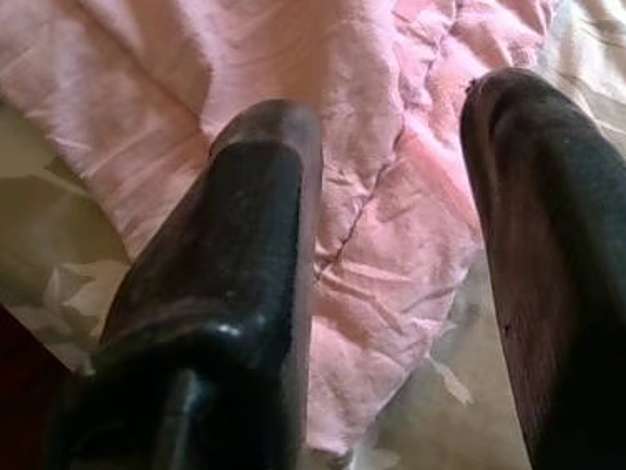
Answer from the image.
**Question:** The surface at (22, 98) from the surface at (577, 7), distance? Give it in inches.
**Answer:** About 10.1 inches, straight-line.

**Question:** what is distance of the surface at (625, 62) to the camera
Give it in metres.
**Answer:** 0.288 metres, roughly.

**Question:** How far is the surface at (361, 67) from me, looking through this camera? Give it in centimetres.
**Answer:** Depth: 24.7 centimetres.

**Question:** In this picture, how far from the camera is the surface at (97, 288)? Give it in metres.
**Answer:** Depth: 0.299 metres.

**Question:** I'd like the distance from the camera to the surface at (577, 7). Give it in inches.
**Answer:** Estimated at 11.9 inches.

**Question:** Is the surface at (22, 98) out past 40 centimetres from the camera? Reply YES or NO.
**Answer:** NO

